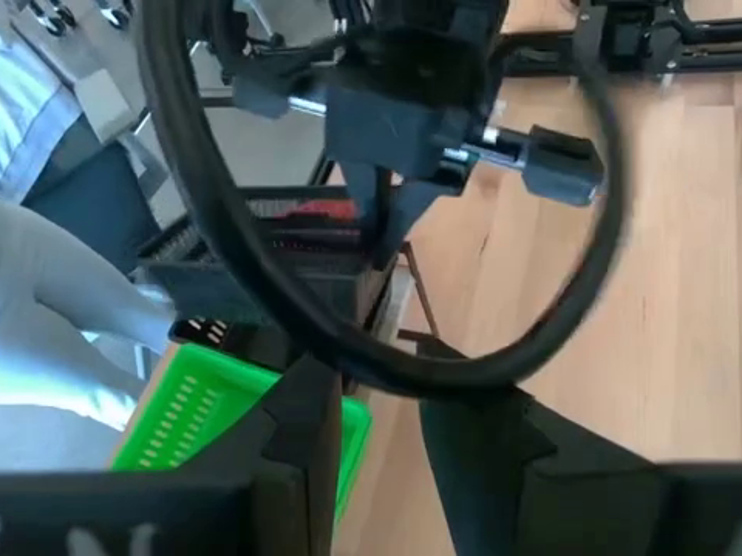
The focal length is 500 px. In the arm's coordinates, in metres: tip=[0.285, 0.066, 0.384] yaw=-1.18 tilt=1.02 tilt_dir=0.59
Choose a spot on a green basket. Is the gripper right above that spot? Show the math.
Green basket: at (214, 386)
Spot straight below the gripper: below the image
Offset right in the image ≈ -0.176 m
Offset up in the image ≈ 0.107 m
Image right, in the arm's axes = (cos(yaw), sin(yaw)) = (cos(-1.18), sin(-1.18)) = (0.381, -0.925)
Image up, in the arm's axes = (-sin(yaw), cos(yaw)) = (0.925, 0.381)
Move = offset right · image right + offset up · image up = -0.176 · (0.381, -0.925) + 0.107 · (0.925, 0.381) = (0.032, 0.204) m
New position = tip + move = (0.285, 0.066) + (0.032, 0.204) = (0.317, 0.270) m
Distance to move = √(0.032² + 0.204²) = 0.206 m
Lined up (within 0.02 m)? 0.206 ≥ 0.02, so no
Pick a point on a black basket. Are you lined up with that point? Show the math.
Black basket: at (316, 238)
Spot straight below the gripper: below the image
Offset right in the image ≈ -0.058 m
Offset up in the image ≈ 0.142 m
Image right, in the arm's axes = (cos(yaw), sin(yaw)) = (cos(-1.18), sin(-1.18)) = (0.381, -0.925)
Image up, in the arm's axes = (-sin(yaw), cos(yaw)) = (0.925, 0.381)
Move = offset right · image right + offset up · image up = -0.058 · (0.381, -0.925) + 0.142 · (0.925, 0.381) = (0.109, 0.108) m
New position = tip + move = (0.285, 0.066) + (0.109, 0.108) = (0.394, 0.174) m
Distance to move = √(0.109² + 0.108²) = 0.153 m
Lined up (within 0.02 m)? 0.153 ≥ 0.02, so no
